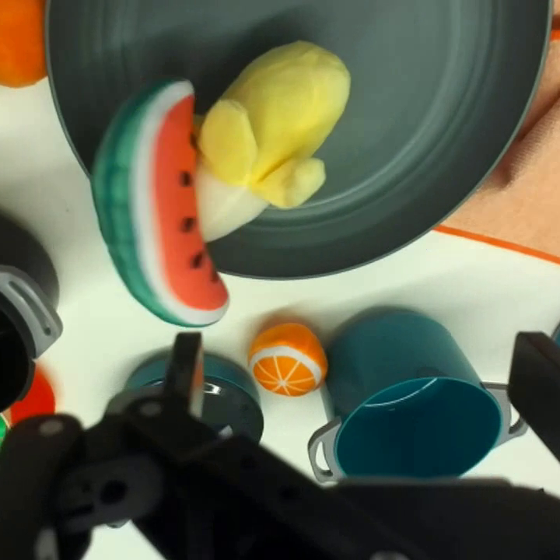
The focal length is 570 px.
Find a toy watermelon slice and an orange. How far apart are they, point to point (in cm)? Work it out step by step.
Toy watermelon slice: at (148, 156), depth ≈ 24.2 cm
Orange: at (286, 358), depth ≈ 38.8 cm
Difference across the image ≈ 12.7 cm
Depth difference = 38.8 − 24.2 = 14.6 cm
Distance = √(difference across the image² + depth difference²) = √(12.7² + 14.6²) = 19.4 cm
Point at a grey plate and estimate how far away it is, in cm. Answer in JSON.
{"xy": [442, 57], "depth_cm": 31.5}
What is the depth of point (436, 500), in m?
0.092
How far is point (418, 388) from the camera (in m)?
0.456
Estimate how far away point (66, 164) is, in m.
0.342
